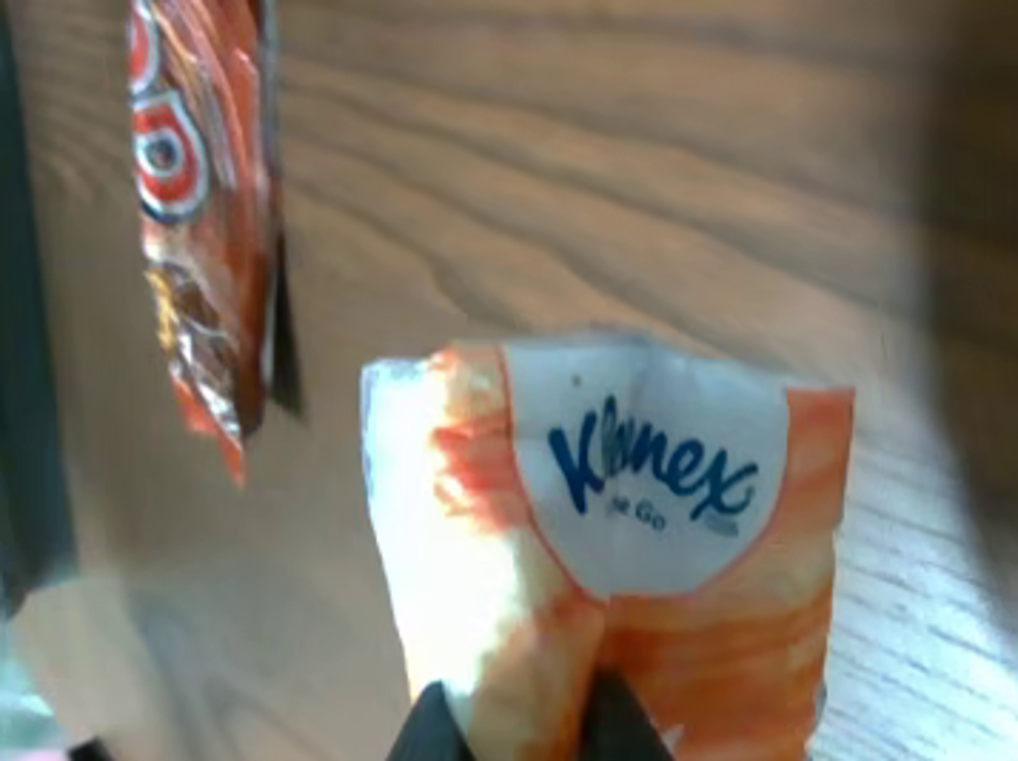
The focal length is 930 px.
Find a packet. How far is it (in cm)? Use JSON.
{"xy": [605, 471], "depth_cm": 8.4}
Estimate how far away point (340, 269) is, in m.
0.25
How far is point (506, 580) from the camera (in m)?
0.08
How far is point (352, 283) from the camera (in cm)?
24.5
